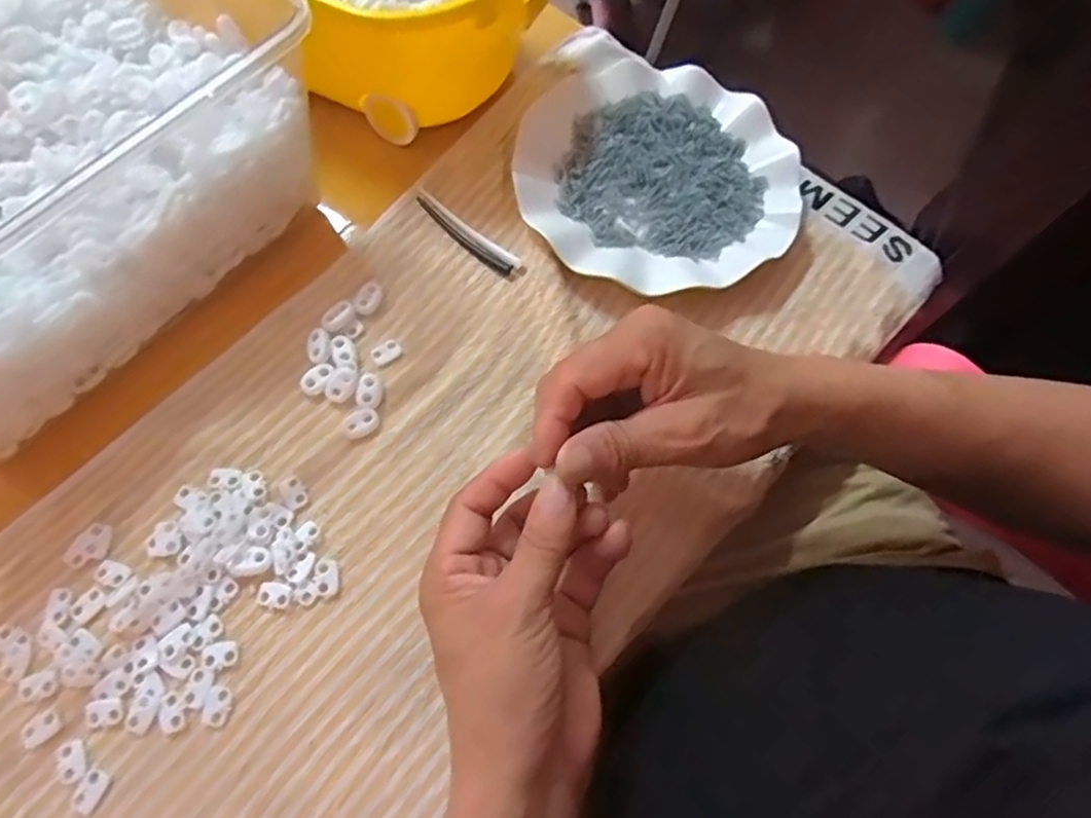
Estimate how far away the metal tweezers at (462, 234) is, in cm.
43.6
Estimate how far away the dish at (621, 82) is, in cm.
44.3
